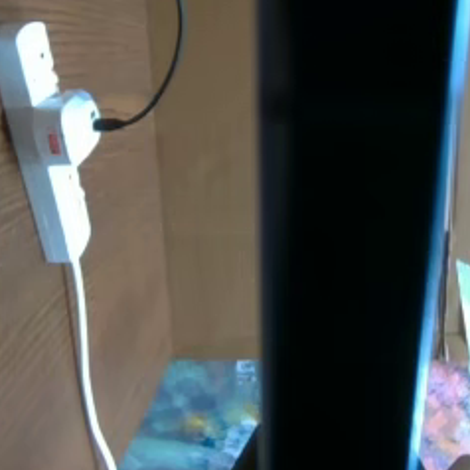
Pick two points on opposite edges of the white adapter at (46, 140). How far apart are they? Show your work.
Actual size ≈ 6.3 cm
Edges: (14, 149), (93, 128)
Size in the image = √((93 − 14)² + (149 − 128)²) = 82 px
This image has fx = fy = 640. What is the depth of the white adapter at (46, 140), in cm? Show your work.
Depth = focal length × actual size ÷ size in the image = 640 × 6.3 ÷ 82 = 49.2 cm
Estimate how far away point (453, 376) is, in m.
1.078
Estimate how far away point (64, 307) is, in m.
0.610
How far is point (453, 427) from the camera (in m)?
1.105
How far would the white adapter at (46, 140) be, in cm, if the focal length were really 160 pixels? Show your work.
Depth = focal length × actual size ÷ size in the image = 160 × 6.3 ÷ 82 = 12.3 cm
